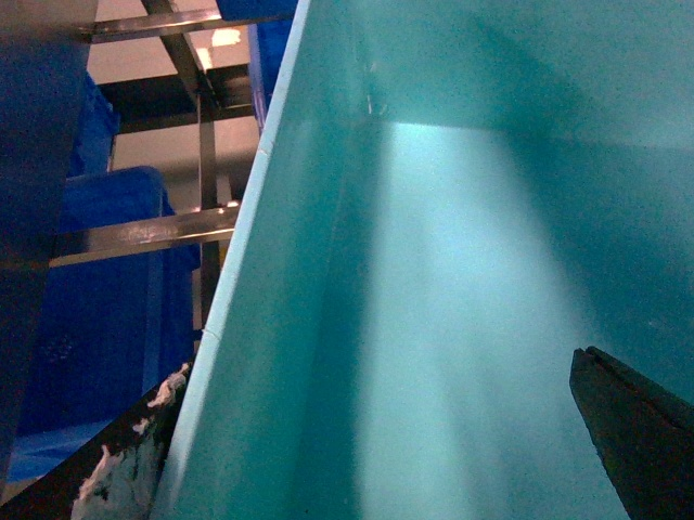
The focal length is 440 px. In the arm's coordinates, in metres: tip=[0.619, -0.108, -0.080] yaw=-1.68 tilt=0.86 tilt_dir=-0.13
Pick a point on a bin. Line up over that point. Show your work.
Bin: pixel (435, 270)
Going straight down, the gripper lands at: (377, 390)
Error right in the image ≈ 0.030 m
Error up in the image ≈ 0.056 m
Image right, in the arm's axes = (cos(yaw), sin(yaw)) = (cos(-1.68), sin(-1.68)) = (-0.109, -0.994)
Image up, in the arm's axes = (-sin(yaw), cos(yaw)) = (0.994, -0.109)
Move = error right * image right + error up * image up = 0.030 * (-0.109, -0.994) + 0.056 * (0.994, -0.109) = (0.052, -0.036) m
Goal = tip + move = (0.619, -0.108) + (0.052, -0.036) = (0.671, -0.144) m
Distance to move = sqrt(0.052^2 + (-0.036)^2) = 0.063 m
Already lined up (within 0.02 m)? 0.063 >= 0.02, so no
